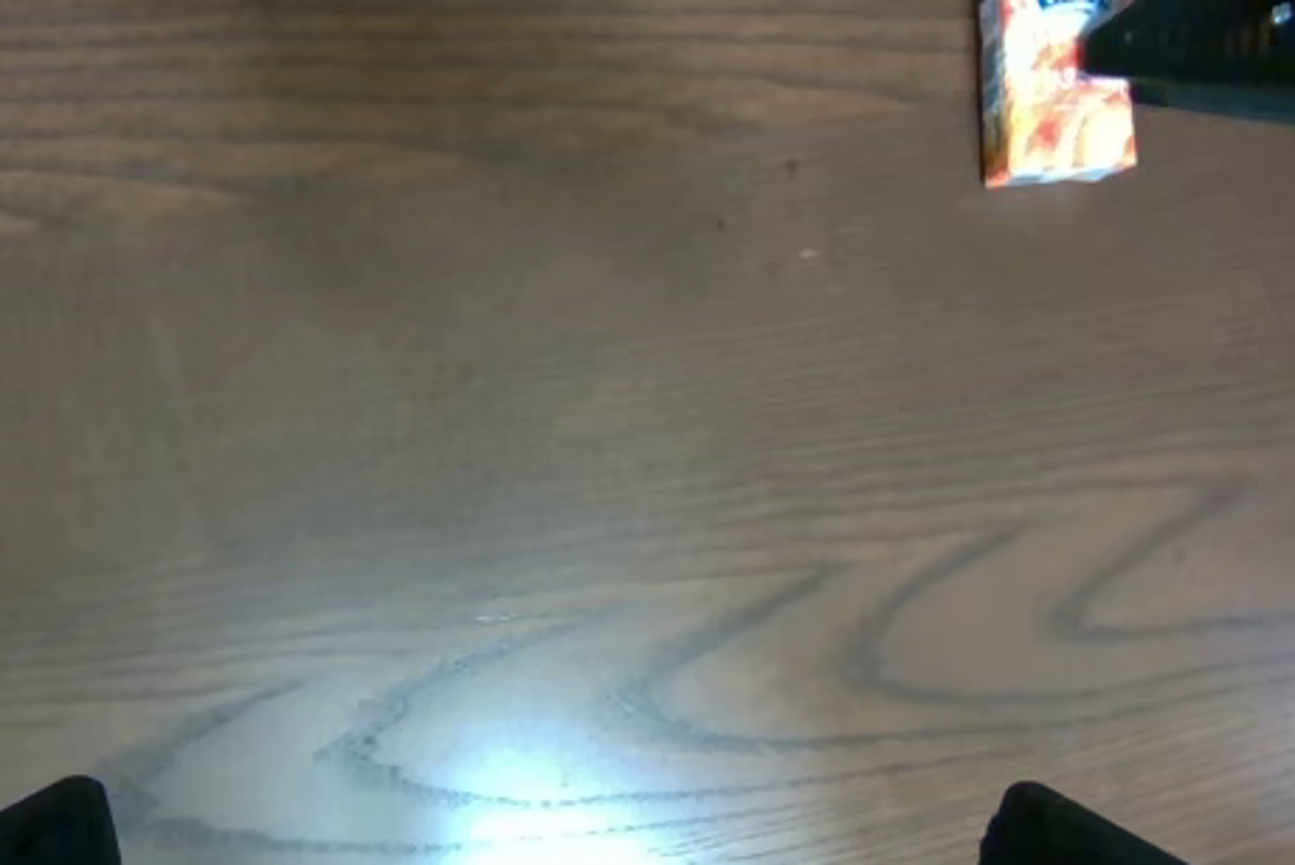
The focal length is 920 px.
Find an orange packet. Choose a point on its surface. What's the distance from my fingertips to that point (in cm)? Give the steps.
Where the fingertips would meet: pixel (534, 835), depth ≈ 9.5 cm
Orange packet: pixel (1059, 139), depth ≈ 36.1 cm
Ahead = object depth − fingertip depth = 36.1 − 9.5 = 26.6 cm
Right of the fingertips ≈ 20.6 cm
Down from the fingertips ≈ -18.2 cm
Straight-line distance = √(ahead² + right² + down²) = √(26.6² + 20.6² + (-18.2)²) = 38.3 cm
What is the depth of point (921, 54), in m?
0.373
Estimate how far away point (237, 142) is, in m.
0.339
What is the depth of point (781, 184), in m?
0.367
